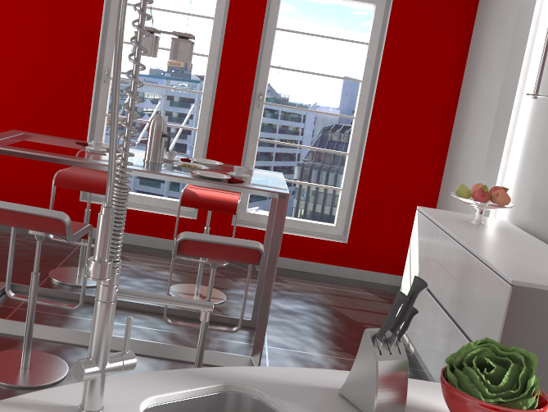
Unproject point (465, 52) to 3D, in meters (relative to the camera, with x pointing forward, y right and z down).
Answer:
(5.98, 1.56, -1.26)

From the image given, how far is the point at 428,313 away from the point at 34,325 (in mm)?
2259

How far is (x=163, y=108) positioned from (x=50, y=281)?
1902mm

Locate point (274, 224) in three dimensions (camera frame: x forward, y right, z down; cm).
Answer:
(389, 0, 10)

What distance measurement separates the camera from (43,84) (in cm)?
590

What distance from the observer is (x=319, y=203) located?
6285mm

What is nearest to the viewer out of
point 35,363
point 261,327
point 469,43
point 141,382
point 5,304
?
point 141,382

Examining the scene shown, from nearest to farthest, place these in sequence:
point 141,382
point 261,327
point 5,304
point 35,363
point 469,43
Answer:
point 141,382 < point 35,363 < point 261,327 < point 5,304 < point 469,43

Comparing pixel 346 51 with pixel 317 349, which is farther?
pixel 346 51

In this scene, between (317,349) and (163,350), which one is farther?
(317,349)

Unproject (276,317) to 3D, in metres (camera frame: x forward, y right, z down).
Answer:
(4.93, 0.02, 0.75)

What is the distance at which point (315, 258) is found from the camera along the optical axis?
20.5ft

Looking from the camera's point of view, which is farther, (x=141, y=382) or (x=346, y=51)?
(x=346, y=51)

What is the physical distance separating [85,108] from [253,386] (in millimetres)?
4705

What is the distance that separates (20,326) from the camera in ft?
12.9

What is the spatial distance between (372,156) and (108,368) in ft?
16.1

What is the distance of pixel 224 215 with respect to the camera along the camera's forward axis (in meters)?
6.15

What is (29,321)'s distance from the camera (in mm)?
3446

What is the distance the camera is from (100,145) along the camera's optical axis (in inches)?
162

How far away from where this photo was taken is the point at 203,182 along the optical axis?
3769 mm

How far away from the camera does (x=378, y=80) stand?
236 inches

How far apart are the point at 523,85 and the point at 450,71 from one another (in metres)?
0.86

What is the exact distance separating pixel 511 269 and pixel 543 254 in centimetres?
62
